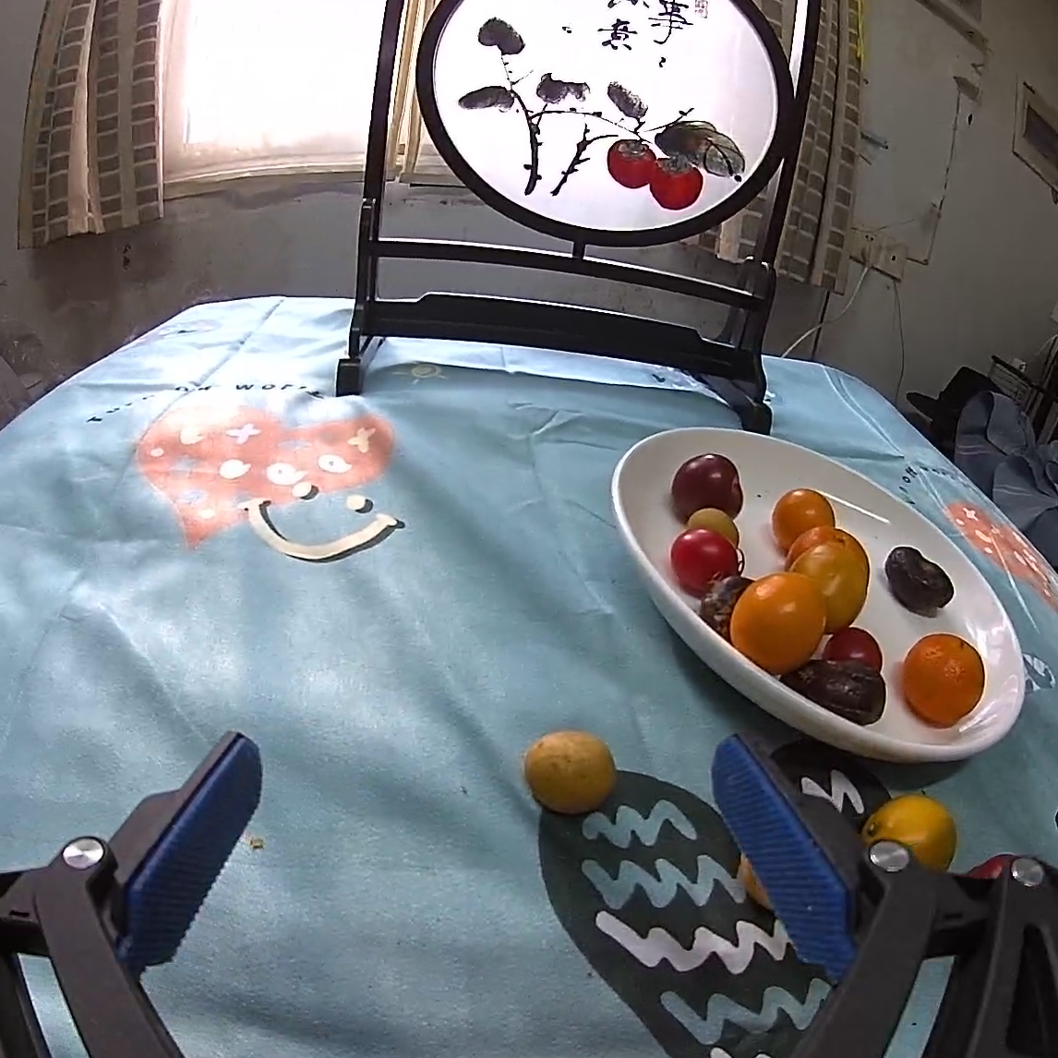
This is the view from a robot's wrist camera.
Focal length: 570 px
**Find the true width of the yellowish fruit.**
29 mm

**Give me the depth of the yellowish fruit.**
160 mm

